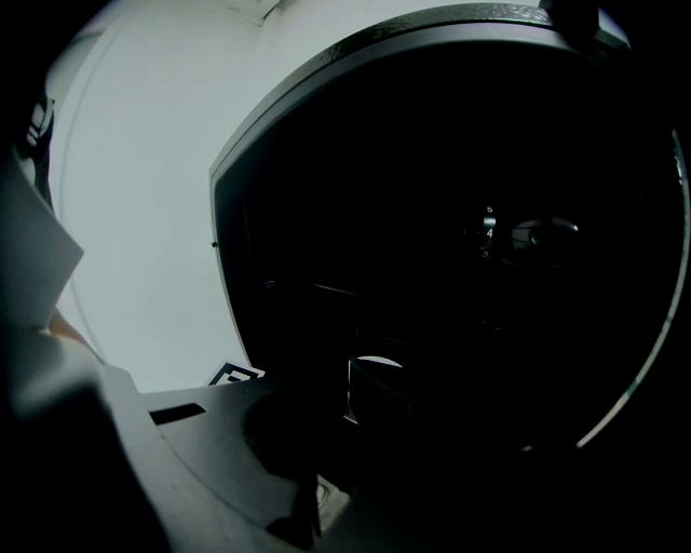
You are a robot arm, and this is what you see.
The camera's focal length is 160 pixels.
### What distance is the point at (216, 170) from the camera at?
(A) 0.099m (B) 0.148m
(B) 0.148m

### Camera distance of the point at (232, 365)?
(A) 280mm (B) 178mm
(B) 178mm

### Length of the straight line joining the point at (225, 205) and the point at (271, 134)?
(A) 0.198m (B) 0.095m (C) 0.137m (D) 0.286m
(C) 0.137m

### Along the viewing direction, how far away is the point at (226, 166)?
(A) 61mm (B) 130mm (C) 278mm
(B) 130mm

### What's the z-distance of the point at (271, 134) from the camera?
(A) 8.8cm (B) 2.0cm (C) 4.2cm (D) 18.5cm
(A) 8.8cm

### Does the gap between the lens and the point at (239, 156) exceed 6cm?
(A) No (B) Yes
(B) Yes

